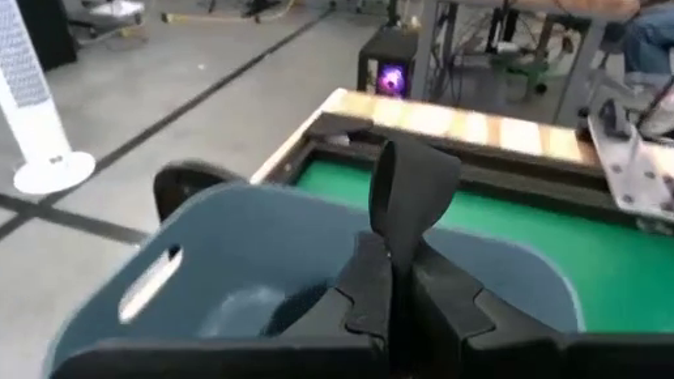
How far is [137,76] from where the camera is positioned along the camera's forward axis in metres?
2.609

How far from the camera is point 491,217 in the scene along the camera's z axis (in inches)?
14.24

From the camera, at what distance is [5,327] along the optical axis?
1206 mm

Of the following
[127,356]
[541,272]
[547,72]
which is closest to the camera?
[127,356]

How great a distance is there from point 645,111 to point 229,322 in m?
0.506

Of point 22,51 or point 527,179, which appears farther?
point 22,51

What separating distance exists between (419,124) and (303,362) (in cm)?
48.6

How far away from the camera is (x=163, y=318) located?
225 millimetres

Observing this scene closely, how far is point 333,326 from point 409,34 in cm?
207.7

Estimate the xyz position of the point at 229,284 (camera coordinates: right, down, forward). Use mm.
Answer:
(-67, 60, 269)

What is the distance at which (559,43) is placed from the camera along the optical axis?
2560 millimetres

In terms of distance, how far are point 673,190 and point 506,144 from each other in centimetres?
16.0

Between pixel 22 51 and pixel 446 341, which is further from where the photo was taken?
pixel 22 51

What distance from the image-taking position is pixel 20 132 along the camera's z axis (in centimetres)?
158.7

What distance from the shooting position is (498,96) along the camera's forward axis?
2.309m

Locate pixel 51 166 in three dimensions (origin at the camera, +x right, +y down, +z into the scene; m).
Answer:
(-1.137, -0.092, 1.711)

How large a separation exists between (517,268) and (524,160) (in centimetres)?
21.5

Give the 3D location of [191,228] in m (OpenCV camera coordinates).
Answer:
(-0.081, 0.022, 0.241)

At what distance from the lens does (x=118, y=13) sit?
10.609 ft

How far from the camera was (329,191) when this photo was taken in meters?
0.388

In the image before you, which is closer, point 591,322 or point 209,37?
point 591,322

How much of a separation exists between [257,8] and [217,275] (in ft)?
12.953

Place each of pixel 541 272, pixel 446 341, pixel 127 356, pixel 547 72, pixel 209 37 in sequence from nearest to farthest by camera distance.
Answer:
1. pixel 127 356
2. pixel 446 341
3. pixel 541 272
4. pixel 547 72
5. pixel 209 37
